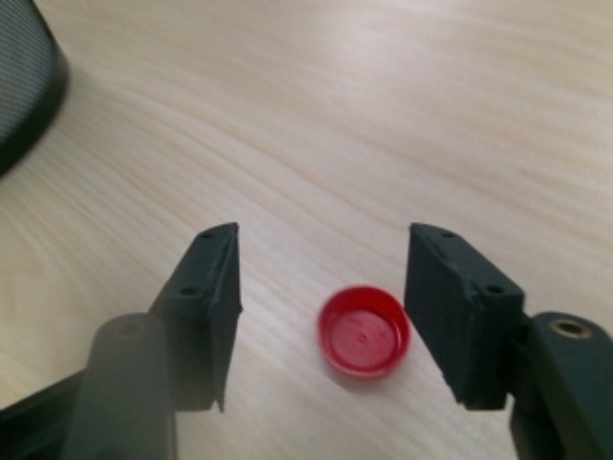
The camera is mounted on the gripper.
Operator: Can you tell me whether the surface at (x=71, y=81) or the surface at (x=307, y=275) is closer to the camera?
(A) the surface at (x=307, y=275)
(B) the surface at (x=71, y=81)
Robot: A
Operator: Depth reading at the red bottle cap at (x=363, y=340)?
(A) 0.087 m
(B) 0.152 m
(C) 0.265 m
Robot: B
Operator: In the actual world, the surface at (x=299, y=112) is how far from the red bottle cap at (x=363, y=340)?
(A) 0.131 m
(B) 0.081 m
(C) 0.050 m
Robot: A
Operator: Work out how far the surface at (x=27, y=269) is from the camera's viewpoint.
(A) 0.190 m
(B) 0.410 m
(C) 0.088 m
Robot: A
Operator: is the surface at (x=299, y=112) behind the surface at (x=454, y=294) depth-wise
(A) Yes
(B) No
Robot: A
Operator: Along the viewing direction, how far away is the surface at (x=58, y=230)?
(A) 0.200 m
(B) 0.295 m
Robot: A
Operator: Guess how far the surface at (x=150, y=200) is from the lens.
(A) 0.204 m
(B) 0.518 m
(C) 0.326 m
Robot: A
